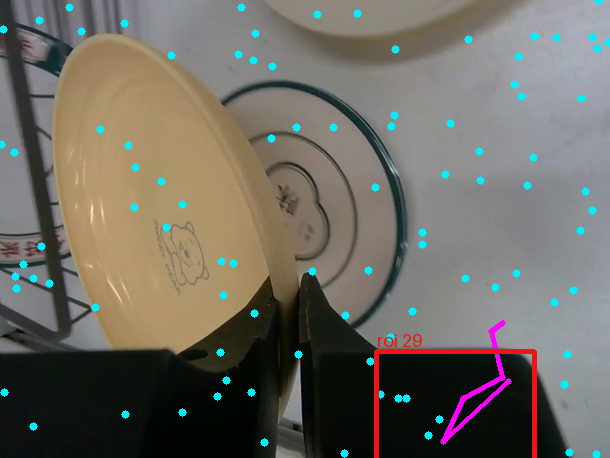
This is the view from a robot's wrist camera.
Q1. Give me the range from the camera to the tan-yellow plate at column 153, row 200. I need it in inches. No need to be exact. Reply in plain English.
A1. Approximately 8 inches.

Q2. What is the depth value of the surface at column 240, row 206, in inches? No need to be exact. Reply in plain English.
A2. That's 6 inches.

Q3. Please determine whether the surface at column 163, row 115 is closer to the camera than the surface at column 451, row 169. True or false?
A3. true

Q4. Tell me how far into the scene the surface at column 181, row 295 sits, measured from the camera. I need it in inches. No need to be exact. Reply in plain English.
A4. The depth is 8 inches.

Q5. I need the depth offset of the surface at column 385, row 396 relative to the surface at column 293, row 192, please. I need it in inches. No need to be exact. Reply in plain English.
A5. Roughly -9 inches.

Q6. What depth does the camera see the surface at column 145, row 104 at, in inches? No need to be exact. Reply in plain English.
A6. It's about 7 inches away.

